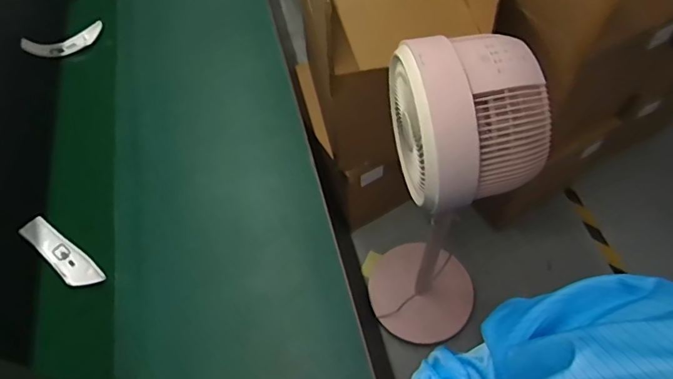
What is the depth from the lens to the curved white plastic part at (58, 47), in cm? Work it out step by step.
Opposite edges: (20, 46), (102, 27)
True size across the line of sight ≈ 21.1 cm
Size in the image = √((102 - 20)² + (46 - 27)²) = 84 px
Focal length ≈ 460 px
Distance from the camera = focal length · true size / size in the image = 460 · 21.1 / 84 = 115.5 cm
